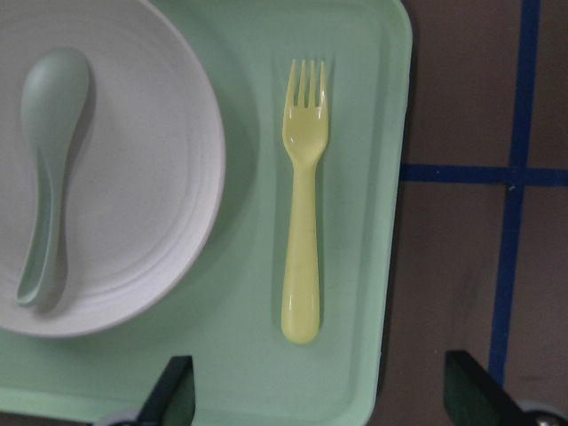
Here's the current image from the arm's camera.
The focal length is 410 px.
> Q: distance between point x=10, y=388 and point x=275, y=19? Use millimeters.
273
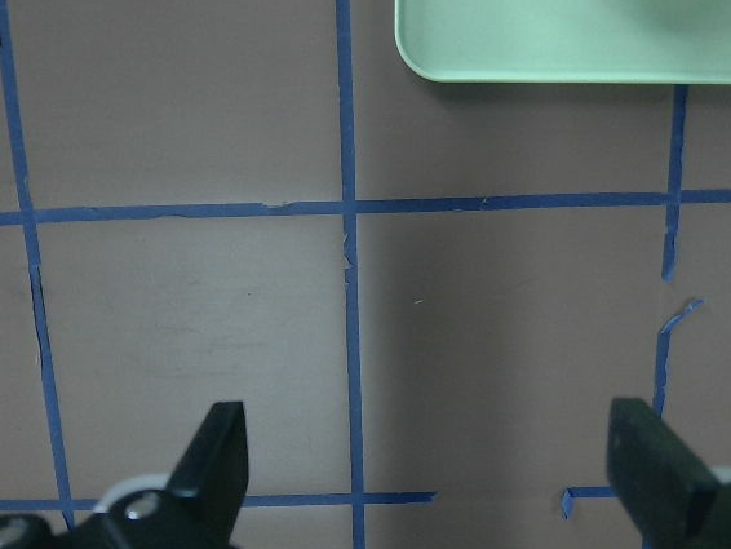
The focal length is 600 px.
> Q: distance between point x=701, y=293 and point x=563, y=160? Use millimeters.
149
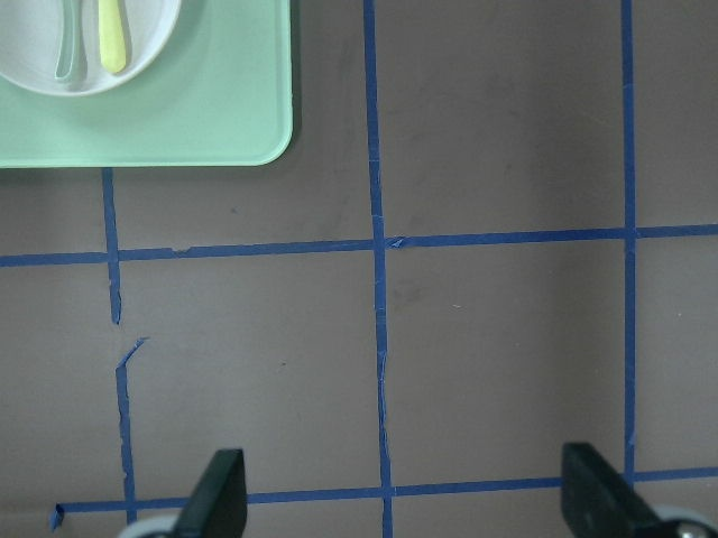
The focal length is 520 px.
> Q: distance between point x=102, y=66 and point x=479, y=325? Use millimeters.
412
